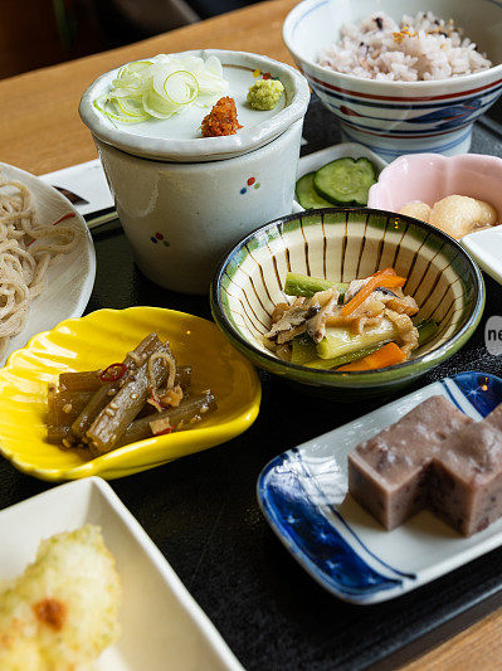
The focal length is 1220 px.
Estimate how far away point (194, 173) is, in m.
0.53
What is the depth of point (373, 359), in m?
0.50
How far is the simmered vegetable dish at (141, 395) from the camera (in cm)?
48.6
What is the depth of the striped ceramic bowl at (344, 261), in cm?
52.5
